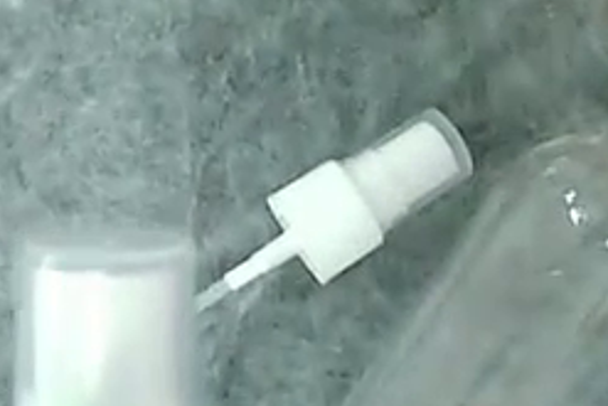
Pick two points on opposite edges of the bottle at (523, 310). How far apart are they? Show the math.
Physical size ≈ 3.5 cm
Opposite edges: (449, 258), (584, 353)
Size in the image = √((584 − 449)² + (353 − 258)²) = 165 px
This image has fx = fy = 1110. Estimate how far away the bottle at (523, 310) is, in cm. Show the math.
Depth = focal length × physical size ÷ size in the image = 1110 × 3.5 ÷ 165 = 23.5 cm
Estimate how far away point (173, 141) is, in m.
0.255
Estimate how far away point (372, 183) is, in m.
0.237
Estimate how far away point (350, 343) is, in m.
0.250
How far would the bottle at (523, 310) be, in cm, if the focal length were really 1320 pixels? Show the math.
Depth = focal length × physical size ÷ size in the image = 1320 × 3.5 ÷ 165 = 28.0 cm
